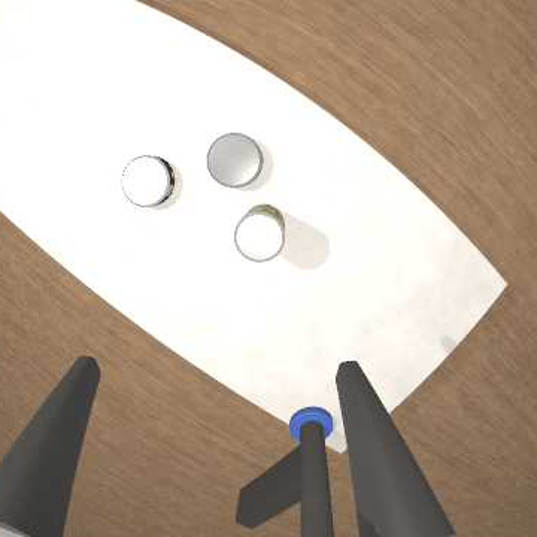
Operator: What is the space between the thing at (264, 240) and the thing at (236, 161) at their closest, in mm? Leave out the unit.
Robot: 36
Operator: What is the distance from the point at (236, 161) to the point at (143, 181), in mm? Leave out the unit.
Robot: 151
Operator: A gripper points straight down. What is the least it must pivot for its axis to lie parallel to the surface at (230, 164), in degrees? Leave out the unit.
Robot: 90
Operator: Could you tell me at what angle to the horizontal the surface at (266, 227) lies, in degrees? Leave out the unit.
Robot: 1
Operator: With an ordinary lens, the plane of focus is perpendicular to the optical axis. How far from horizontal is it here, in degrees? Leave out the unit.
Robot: 16
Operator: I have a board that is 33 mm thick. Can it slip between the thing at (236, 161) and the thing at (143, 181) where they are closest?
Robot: Yes
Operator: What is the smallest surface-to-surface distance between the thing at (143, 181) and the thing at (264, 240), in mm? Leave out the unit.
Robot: 127
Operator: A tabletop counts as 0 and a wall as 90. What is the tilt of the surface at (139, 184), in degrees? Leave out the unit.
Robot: 0
